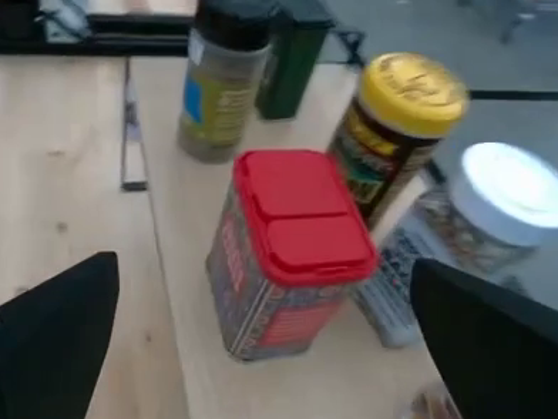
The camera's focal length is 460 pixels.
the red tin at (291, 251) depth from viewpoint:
17cm.
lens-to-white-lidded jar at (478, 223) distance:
19cm.
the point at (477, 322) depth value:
9cm.
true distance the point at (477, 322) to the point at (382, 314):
16cm.
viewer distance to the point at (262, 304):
18cm.
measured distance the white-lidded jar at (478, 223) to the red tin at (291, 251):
7cm.
